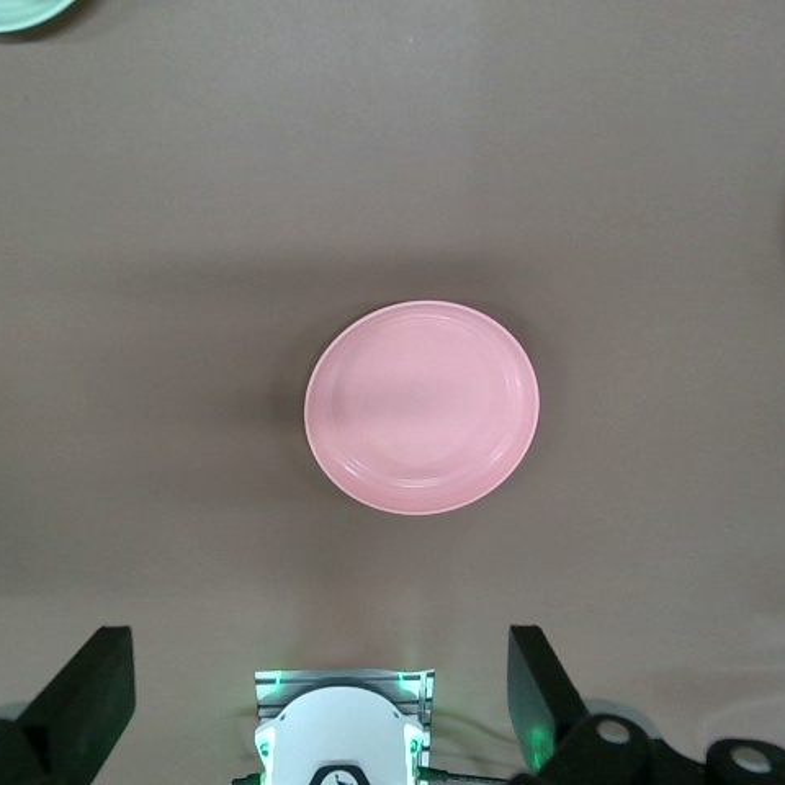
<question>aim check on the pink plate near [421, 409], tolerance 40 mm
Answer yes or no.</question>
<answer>no</answer>
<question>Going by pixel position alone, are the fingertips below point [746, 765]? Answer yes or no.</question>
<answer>No.</answer>
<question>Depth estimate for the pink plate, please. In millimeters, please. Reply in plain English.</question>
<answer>About 556 mm.</answer>
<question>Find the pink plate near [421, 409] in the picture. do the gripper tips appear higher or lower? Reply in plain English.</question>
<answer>In the picture, the gripper tips appear lower than the pink plate near [421, 409].</answer>
